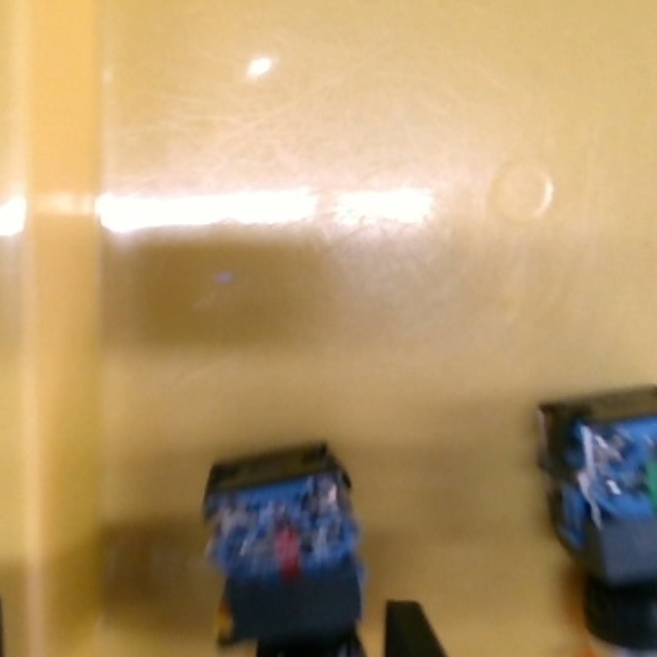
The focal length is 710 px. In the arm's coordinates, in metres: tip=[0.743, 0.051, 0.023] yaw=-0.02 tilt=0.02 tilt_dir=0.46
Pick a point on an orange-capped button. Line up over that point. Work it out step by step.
Orange-capped button: at (289, 557)
Where the gripper would land: (203, 565)
Gap right in the image ≈ 0.022 m
Gap up in the image ≈ 0.012 m
Image right, in the arm's axes = (cos(yaw), sin(yaw)) = (cos(-0.02), sin(-0.02)) = (1.000, -0.020)
Image up, in the arm's axes = (-sin(yaw), cos(yaw)) = (0.020, 1.000)
Move = gap right × image right + gap up × image up = 0.022 × (1.000, -0.020) + 0.012 × (0.020, 1.000) = (0.022, 0.012) m
Target = tip + move = (0.743, 0.051) + (0.022, 0.012) = (0.765, 0.063) m
Distance to move = √(0.022² + 0.012²) = 0.025 m
Lined up already (within 0.02 m)? 0.025 ≥ 0.02, so no
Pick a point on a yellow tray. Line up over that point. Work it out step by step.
Yellow tray: at (389, 106)
Where the gripper would land: (203, 565)
Gap right in the image ≈ 0.050 m
Gap up in the image ≈ 0.122 m
Image right, in the arm's axes = (cos(yaw), sin(yaw)) = (cos(-0.02), sin(-0.02)) = (1.000, -0.020)
Image up, in the arm's axes = (-sin(yaw), cos(yaw)) = (0.020, 1.000)
Move = gap right × image right + gap up × image up = 0.050 × (1.000, -0.020) + 0.122 × (0.020, 1.000) = (0.052, 0.121) m
Target = tip + move = (0.743, 0.051) + (0.052, 0.121) = (0.795, 0.172) m
Distance to move = √(0.052² + 0.121²) = 0.132 m
Lined up already (within 0.02 m)? 0.132 ≥ 0.02, so no
